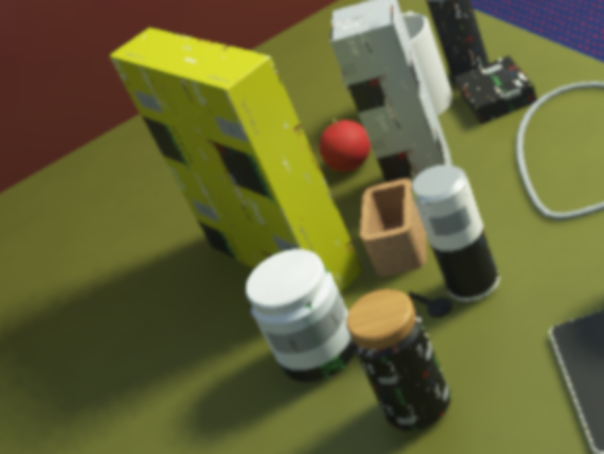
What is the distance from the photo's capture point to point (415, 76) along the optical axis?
1071 mm

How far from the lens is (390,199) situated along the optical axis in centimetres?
110.6

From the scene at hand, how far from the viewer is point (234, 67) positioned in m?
0.939

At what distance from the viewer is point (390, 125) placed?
3.576 feet

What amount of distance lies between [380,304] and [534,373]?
157mm

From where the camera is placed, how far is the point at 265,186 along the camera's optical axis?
984 millimetres

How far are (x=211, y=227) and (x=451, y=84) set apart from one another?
378 mm

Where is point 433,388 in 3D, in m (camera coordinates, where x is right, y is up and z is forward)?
(0.112, -0.136, 0.870)

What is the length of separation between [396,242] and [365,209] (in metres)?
0.063

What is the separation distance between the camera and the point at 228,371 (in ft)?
3.419

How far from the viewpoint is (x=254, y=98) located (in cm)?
93.3

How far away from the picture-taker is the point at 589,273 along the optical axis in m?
0.962

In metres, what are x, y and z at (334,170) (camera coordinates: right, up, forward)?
(0.040, 0.070, 1.257)

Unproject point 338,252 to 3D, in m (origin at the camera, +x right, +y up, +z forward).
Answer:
(0.038, -0.026, 1.054)

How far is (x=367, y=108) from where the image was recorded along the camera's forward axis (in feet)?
3.538
